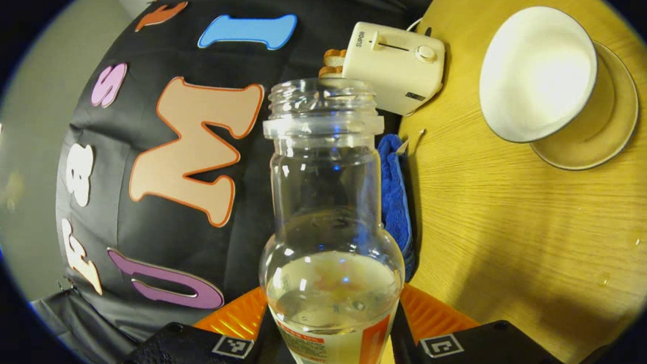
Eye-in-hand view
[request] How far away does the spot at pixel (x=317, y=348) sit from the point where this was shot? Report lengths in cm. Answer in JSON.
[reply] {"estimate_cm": 8.0}
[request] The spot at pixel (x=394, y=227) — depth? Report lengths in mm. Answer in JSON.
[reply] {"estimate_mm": 292}
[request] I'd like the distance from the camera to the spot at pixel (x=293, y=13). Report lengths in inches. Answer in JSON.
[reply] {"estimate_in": 18.8}
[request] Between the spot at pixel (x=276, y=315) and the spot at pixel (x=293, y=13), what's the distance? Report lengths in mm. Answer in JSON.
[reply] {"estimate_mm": 706}
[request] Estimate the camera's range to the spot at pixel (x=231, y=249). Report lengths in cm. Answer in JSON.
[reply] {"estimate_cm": 47.4}
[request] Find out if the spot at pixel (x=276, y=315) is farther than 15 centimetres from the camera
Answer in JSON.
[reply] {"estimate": false}
